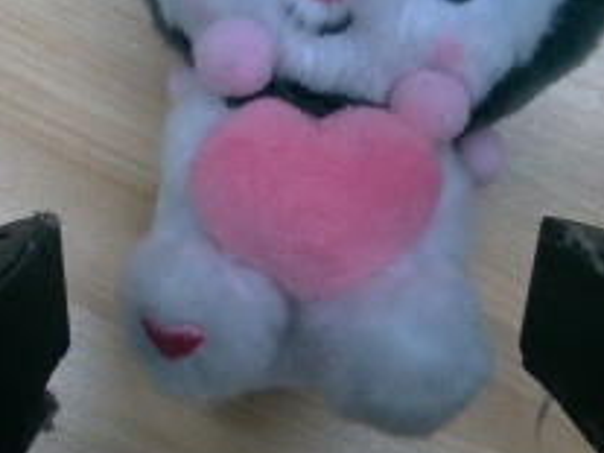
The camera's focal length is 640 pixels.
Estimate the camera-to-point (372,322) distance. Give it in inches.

3.0

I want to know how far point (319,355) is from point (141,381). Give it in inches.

2.3

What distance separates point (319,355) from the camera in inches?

3.1

